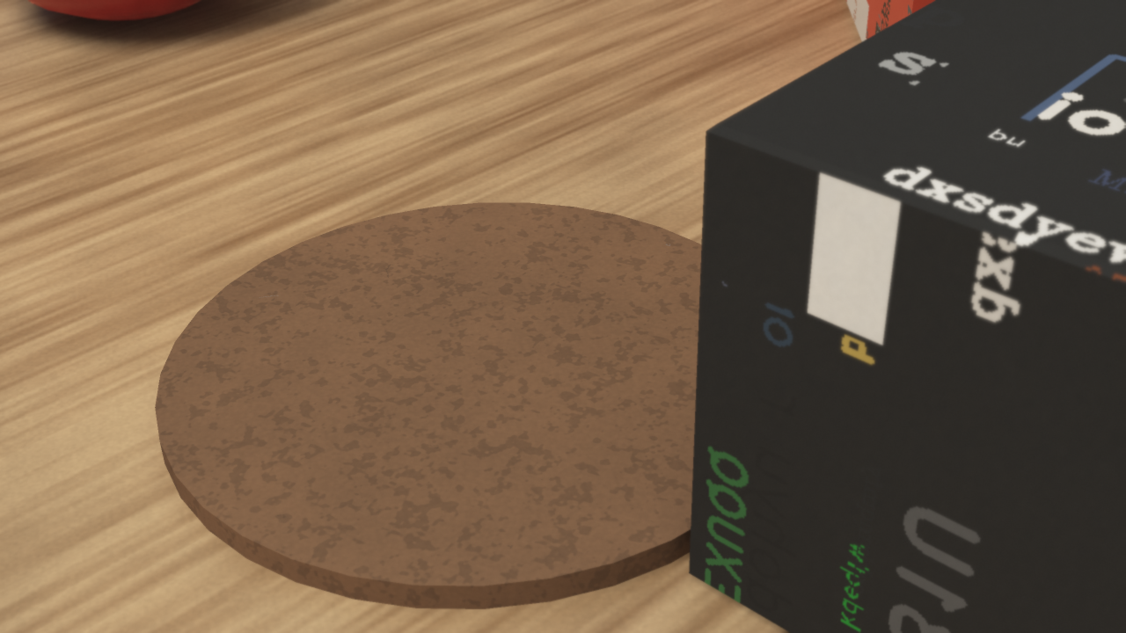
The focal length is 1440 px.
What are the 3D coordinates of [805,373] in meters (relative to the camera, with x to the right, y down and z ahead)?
(0.026, 0.006, 0.153)

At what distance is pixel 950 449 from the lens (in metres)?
0.144

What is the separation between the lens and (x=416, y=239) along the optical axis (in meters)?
0.247

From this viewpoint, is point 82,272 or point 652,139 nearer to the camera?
point 82,272

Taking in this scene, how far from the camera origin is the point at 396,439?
0.661 feet

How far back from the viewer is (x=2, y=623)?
179 millimetres

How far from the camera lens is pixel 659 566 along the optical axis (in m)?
0.185

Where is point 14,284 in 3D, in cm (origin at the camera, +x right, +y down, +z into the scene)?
(-9.4, -0.5, 24.5)

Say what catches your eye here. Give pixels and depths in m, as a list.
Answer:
- coaster (447, 406): 0.207 m

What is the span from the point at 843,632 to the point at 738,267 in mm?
46

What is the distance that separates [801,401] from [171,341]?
116 mm

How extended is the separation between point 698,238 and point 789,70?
7.4 centimetres

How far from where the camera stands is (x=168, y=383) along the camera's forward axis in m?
0.213

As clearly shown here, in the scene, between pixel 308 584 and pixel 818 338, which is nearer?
pixel 818 338

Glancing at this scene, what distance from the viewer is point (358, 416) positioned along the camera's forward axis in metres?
0.206

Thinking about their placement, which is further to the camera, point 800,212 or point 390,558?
point 390,558

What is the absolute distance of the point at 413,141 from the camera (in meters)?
0.286

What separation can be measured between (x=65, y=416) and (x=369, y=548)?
0.197 feet
